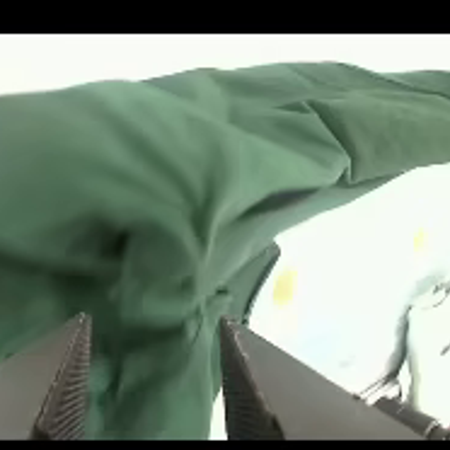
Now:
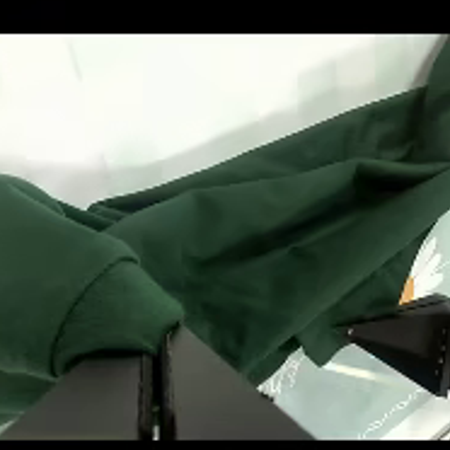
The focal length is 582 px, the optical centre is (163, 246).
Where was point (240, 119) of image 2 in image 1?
[204, 51]
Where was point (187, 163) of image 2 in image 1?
[152, 68]
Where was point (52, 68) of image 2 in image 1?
out of view
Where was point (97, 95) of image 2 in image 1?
out of view
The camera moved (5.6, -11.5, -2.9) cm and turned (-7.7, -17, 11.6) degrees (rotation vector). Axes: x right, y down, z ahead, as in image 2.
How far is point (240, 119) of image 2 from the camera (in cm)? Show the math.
Match in image 1: (204, 51)
Lens distortion: small
With the camera's turn undone = (204, 51) rotated by (7.7, 17, -11.6) degrees = (339, -79)
Shift in y = -79 − 119 = -198 px
Pixels from centre = -79 − 246 = -325 px
Depth = (focal length × move down − pixels from centre × move ahead) / shift = (582 × (-11.5) − (-325) × (-2.9)) / (-198) = (-6693 − 942.5) / (-198) = -7635.5 / (-198) = 38.6 cm
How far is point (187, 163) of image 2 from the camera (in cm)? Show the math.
Match in image 1: (152, 68)
Lens distortion: small
With the camera's turn undone = (152, 68) rotated by (7.7, 17, -11.6) degrees = (284, -41)
Shift in y = -41 − 163 = -204 px
Pixels from centre = -41 − 246 = -287 px
Depth = (focal length × move down − pixels from centre × move ahead) / shift = (582 × (-11.5) − (-287) × (-2.9)) / (-204) = (-6693 − 832.3) / (-204) = -7525.3 / (-204) = 36.9 cm
